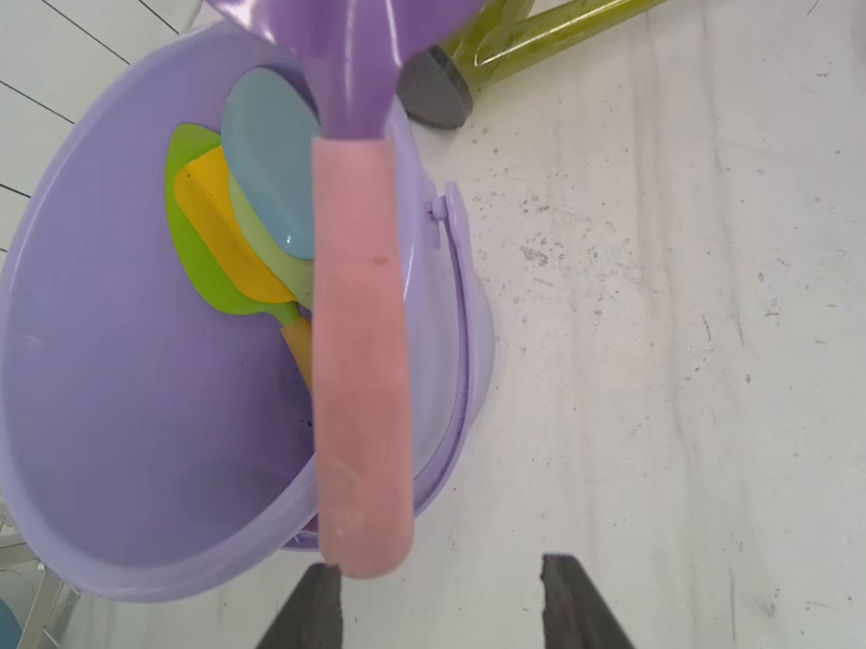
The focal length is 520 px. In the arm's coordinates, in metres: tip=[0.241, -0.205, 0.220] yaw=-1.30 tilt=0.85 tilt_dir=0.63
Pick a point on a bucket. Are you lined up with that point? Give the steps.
Bucket: pixel (147, 398)
Where the gripper would land if lowered straight down: (569, 505)
Offset right in the picture ≈ -0.179 m
Offset up in the picture ≈ 0.049 m
Picture right, in the arm's axes = (cos(yaw), sin(yaw)) = (cos(-1.30), sin(-1.30)) = (0.267, -0.964)
Picture up, in the arm's axes = (-sin(yaw), cos(yaw)) = (0.964, 0.267)
Move = offset right · picture right + offset up · picture up = -0.179 · (0.267, -0.964) + 0.049 · (0.964, 0.267) = (-0.001, 0.186) m
Target = tip + move = (0.241, -0.205) + (-0.001, 0.186) = (0.240, -0.019) m
Length of the move = √((-0.001)² + 0.186²) = 0.186 m
Lined up (within 0.02 m)? 0.186 ≥ 0.02, so no
